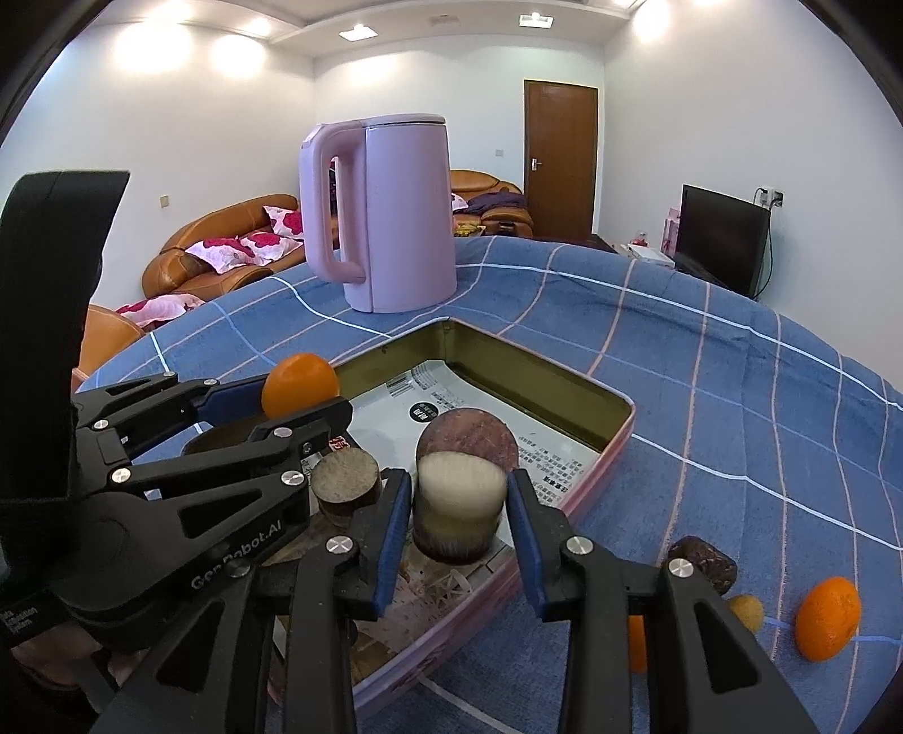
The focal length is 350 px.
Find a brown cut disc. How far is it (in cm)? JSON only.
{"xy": [345, 480], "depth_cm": 14.9}
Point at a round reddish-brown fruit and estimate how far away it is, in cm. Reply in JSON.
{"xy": [468, 441], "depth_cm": 14.5}
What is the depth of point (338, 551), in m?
0.071
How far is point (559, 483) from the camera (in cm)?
17.9
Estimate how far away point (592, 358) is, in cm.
28.1
